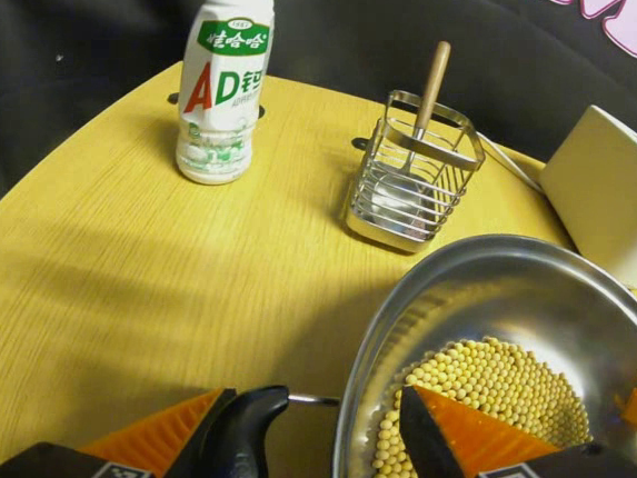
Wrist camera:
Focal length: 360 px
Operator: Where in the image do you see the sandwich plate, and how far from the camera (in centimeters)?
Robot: No sandwich plate in view.
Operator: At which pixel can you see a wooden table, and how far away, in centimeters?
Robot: <111, 295>, 18.4 cm
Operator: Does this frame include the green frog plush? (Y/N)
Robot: N.
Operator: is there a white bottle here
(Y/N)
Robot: Y.
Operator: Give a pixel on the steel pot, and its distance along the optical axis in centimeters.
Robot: <500, 295>, 21.9 cm
